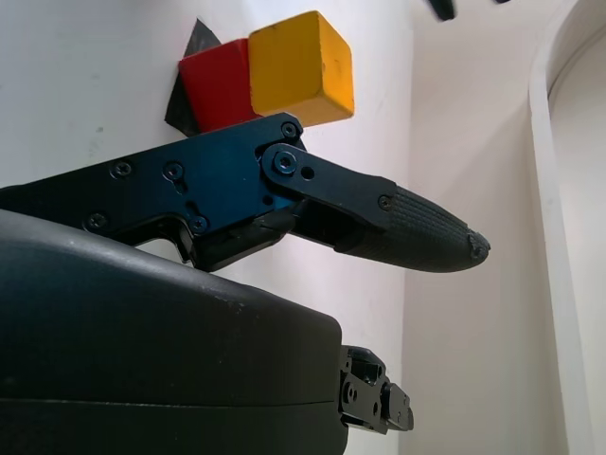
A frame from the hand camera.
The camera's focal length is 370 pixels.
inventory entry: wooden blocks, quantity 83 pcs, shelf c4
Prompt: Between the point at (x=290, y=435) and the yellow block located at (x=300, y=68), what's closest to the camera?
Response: the point at (x=290, y=435)

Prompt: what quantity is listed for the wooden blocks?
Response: 83 pcs

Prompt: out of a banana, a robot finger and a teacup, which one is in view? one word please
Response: finger

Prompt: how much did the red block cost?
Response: i can't tell the price of the red block from a photo.

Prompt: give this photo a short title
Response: robot hand near colorful blocks

